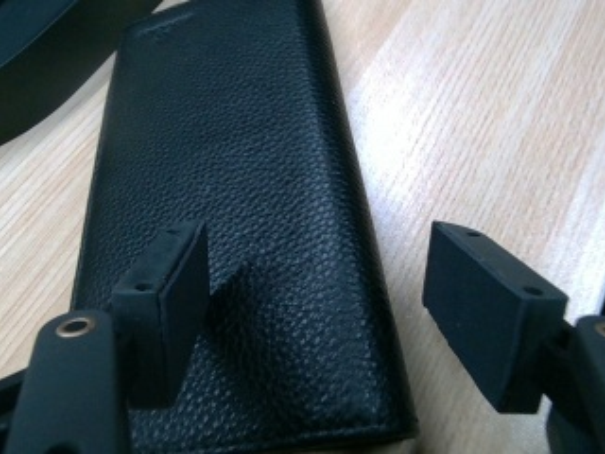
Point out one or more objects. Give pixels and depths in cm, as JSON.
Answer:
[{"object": "black leather wallet", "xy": [239, 190], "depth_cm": 11.4}]

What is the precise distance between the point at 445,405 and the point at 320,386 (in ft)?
0.125

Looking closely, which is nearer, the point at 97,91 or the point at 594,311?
the point at 594,311

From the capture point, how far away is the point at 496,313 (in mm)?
71

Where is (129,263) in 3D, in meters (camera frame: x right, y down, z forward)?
(-0.048, 0.010, 0.112)

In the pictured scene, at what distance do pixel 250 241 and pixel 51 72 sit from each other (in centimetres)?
16.2

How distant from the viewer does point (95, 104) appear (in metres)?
0.196

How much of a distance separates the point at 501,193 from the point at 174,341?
101 mm

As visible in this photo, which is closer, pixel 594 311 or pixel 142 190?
pixel 594 311

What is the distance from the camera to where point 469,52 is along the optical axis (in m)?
0.154

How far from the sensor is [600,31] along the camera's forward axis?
145 mm

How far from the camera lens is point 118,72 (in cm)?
17.6

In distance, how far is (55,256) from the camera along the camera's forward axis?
154mm

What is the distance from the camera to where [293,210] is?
0.339 feet

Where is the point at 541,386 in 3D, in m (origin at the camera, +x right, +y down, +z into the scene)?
(0.038, 0.025, 0.067)

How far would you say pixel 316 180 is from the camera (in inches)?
4.17

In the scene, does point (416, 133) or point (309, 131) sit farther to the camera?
point (416, 133)

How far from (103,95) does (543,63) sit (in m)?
0.190
